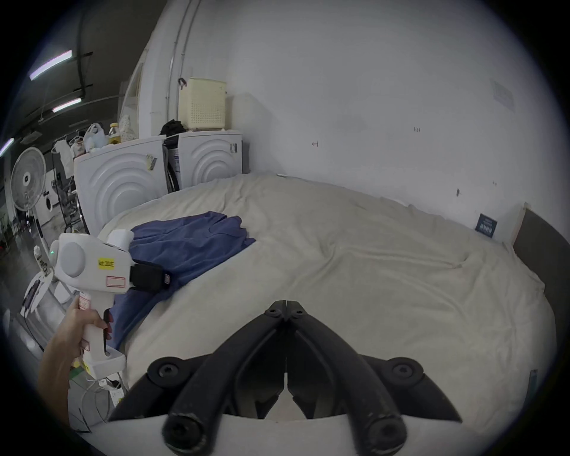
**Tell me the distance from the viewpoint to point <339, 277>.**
approx. 30.9 cm

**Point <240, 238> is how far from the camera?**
approx. 39.2 cm

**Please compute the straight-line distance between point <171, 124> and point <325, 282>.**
approx. 145.2 cm

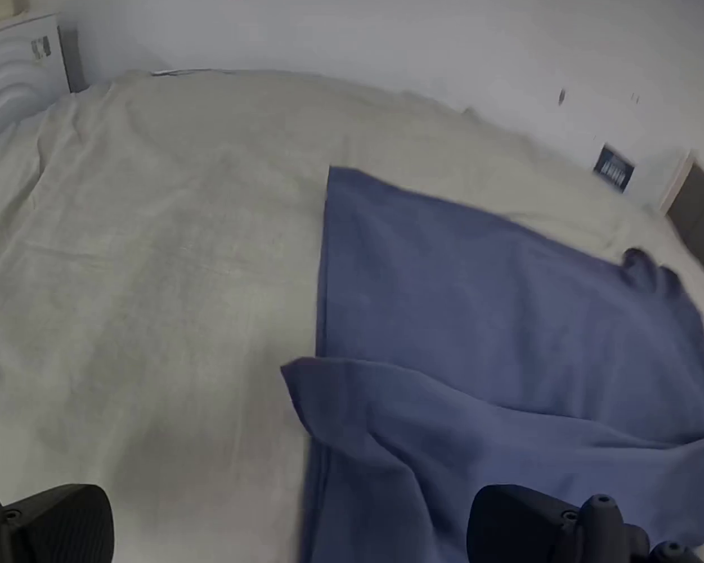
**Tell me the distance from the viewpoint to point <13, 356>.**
approx. 11.3 cm

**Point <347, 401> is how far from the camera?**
approx. 15.0 cm

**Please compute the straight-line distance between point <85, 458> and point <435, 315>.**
approx. 21.7 cm

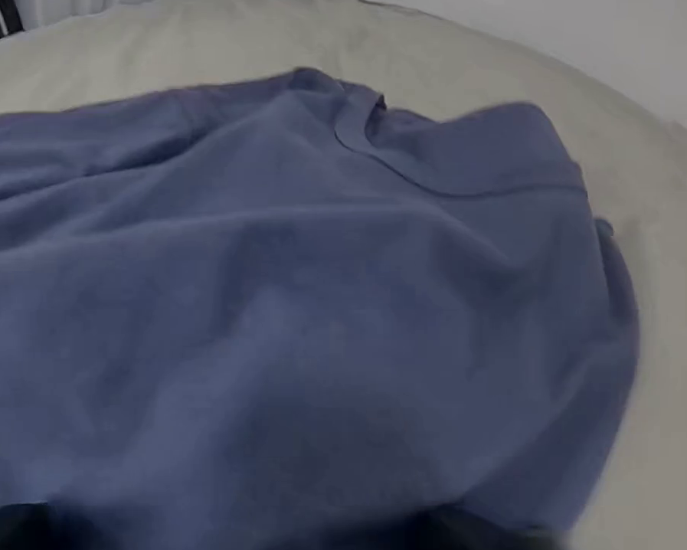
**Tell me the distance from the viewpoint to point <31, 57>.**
approx. 33.6 cm

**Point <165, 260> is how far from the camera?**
approx. 14.8 cm

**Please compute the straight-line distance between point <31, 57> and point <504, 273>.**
approx. 47.1 cm

